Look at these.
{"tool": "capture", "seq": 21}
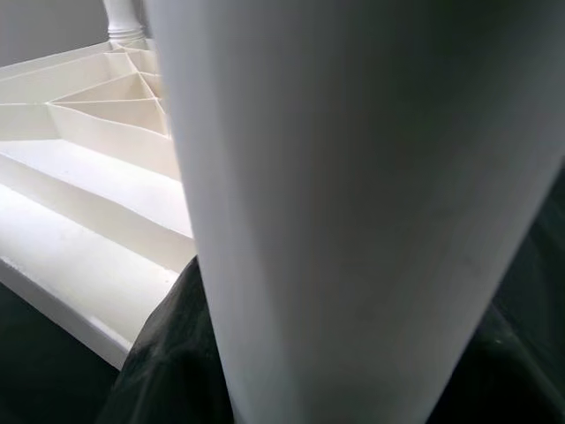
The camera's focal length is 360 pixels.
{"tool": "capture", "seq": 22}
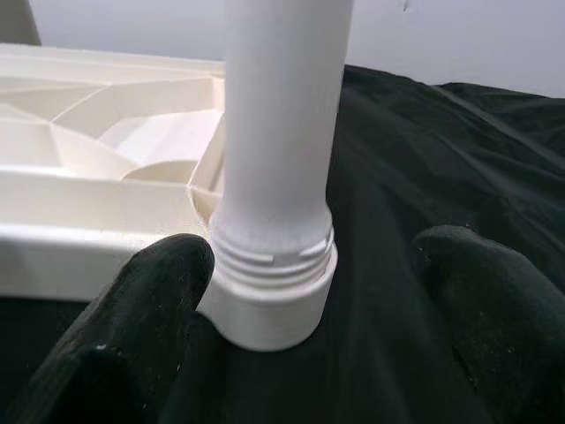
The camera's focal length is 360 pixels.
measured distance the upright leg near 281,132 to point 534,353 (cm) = 7.6
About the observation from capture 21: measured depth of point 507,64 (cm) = 4.4
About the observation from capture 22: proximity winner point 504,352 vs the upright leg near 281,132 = point 504,352
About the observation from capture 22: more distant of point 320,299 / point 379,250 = point 379,250
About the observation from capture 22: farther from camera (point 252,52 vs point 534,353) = point 252,52
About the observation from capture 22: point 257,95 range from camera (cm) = 9.8
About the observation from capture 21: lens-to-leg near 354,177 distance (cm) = 5.0
